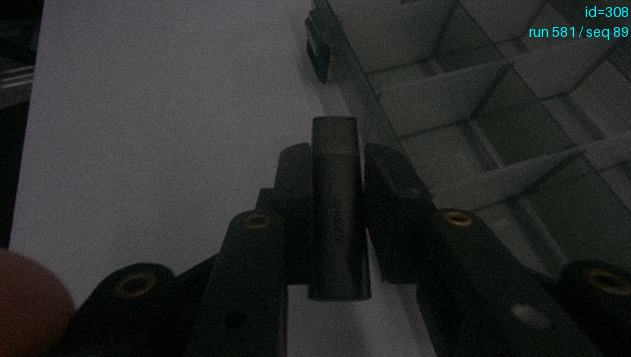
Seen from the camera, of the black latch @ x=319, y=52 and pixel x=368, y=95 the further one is the black latch @ x=319, y=52.
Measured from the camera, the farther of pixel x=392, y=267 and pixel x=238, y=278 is pixel x=392, y=267.
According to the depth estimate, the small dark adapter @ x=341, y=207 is 9.9 cm from the camera.
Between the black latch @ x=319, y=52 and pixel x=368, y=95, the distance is 5.0 cm.
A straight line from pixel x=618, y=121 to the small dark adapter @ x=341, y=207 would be 17.7 cm long.
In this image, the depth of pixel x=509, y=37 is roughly 20.1 cm.
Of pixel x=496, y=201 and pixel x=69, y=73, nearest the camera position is pixel x=496, y=201.
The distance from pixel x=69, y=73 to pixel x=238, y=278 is 21.7 cm.
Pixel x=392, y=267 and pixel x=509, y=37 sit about 19.1 cm from each other.
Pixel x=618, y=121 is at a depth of 17.4 cm.
